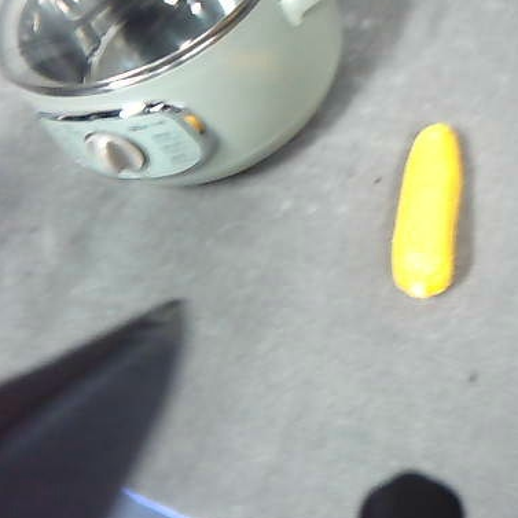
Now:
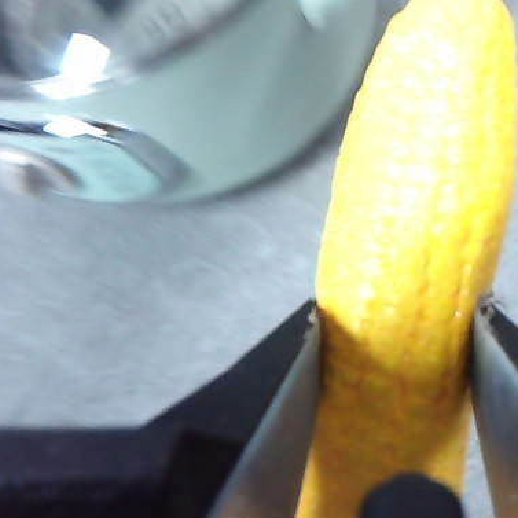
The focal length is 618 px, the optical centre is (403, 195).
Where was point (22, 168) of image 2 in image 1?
[110, 150]
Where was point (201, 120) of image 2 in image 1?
[226, 98]
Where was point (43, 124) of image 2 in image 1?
[119, 110]
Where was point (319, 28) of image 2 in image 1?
[298, 29]
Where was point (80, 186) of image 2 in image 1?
[148, 161]
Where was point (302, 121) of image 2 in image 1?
[298, 103]
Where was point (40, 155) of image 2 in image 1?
[120, 136]
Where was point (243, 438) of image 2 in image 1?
on the gripper
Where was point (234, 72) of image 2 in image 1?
[244, 59]
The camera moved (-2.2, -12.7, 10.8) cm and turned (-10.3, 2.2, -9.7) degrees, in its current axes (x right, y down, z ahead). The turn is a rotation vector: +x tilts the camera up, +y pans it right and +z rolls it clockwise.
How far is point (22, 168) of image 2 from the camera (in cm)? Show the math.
In image 1: (110, 150)
Lens distortion: small
With the camera's turn undone = (110, 150) rotated by (10.3, -2.2, 9.7) degrees = (91, -20)
Shift in y = -20 − 168 = -188 px
Pixels from centre = -20 − 195 = -215 px
Depth = (focal length × move down − pixels from centre × move ahead) ÷ shift = (618 × (-12.7) − (-215) × 10.8) ÷ (-188) = (-7848.6 − (-2322)) ÷ (-188) = -5526.6 ÷ (-188) = 29.4 cm
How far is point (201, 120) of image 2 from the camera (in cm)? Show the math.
In image 1: (226, 98)
Lens distortion: small
With the camera's turn undone = (226, 98) rotated by (10.3, -2.2, 9.7) degrees = (220, -55)
Shift in y = -55 − 120 = -175 px
Pixels from centre = -55 − 195 = -250 px
Depth = (focal length × move down − pixels from centre × move ahead) ÷ shift = (618 × (-12.7) − (-250) × 10.8) ÷ (-175) = (-7848.6 − (-2700)) ÷ (-175) = -5148.6 ÷ (-175) = 29.4 cm
